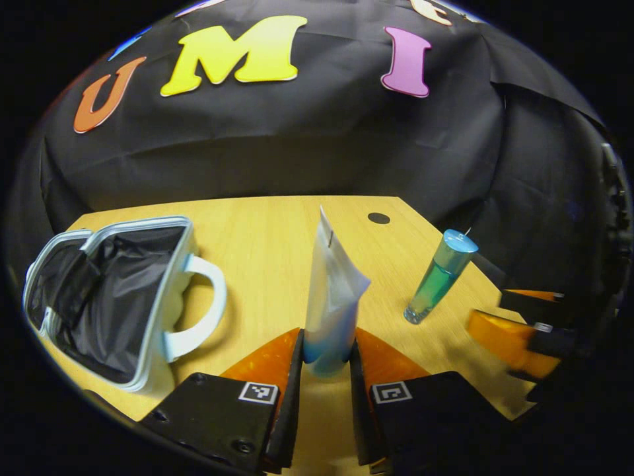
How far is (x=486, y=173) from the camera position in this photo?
466 mm

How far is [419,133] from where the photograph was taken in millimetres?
453

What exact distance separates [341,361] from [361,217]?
1.264ft

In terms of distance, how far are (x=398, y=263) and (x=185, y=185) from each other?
538mm

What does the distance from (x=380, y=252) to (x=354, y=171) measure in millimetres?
281

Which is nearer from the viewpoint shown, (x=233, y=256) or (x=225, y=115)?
(x=233, y=256)

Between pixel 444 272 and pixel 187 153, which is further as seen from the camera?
pixel 187 153

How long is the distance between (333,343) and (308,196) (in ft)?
1.554

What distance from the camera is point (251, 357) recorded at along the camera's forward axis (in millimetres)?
92

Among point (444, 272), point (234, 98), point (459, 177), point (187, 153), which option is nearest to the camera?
point (444, 272)

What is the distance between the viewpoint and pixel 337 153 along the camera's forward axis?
477 mm

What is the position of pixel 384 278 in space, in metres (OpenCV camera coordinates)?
(0.100, 0.069, 0.297)

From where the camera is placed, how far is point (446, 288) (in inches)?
7.16

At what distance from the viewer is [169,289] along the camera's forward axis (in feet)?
0.578

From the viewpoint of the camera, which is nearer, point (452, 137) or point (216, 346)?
point (216, 346)

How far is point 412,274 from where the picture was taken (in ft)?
1.002

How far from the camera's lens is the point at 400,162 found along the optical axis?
509 millimetres

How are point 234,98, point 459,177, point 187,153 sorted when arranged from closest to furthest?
point 234,98
point 187,153
point 459,177

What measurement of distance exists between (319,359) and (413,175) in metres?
0.585

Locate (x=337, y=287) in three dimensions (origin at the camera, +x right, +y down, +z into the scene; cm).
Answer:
(0.9, 2.6, 9.3)

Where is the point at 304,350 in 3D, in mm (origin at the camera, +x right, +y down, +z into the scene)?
(-9, 79, 113)

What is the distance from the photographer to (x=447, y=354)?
179 millimetres

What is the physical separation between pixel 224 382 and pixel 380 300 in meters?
0.237
